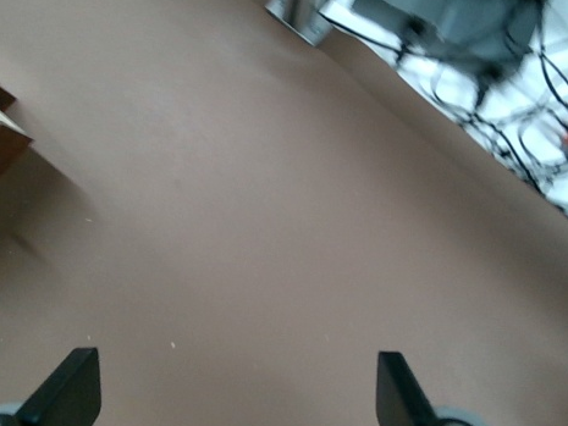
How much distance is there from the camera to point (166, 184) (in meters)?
0.596

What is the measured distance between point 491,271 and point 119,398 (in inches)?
19.48

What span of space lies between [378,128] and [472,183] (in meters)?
0.145

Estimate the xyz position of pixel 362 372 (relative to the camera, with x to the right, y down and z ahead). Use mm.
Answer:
(97, 199, 600)

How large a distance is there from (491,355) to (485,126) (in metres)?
0.300

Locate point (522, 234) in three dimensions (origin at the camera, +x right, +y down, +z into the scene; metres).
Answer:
(0.316, 0.029, 0.633)

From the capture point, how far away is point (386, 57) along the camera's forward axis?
63.0cm

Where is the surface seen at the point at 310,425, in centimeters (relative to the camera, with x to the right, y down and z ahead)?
(3.3, 26.0, 58.9)

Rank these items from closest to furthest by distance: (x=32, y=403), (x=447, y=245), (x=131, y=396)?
(x=32, y=403) < (x=131, y=396) < (x=447, y=245)

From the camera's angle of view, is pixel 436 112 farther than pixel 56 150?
Yes

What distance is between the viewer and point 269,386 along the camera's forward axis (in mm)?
589

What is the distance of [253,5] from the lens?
0.624 meters

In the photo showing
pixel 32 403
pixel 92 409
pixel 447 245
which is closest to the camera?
pixel 32 403

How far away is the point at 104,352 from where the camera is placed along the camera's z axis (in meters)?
0.574

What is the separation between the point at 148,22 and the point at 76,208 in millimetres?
260

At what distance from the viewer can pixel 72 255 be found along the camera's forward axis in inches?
22.80

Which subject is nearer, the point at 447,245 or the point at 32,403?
the point at 32,403

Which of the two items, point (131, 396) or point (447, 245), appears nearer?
point (131, 396)

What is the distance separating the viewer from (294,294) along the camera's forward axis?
1.969 ft

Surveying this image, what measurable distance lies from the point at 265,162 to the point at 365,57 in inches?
7.84

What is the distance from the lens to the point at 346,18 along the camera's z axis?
2.034 ft

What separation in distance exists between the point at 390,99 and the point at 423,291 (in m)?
0.256

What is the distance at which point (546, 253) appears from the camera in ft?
2.079
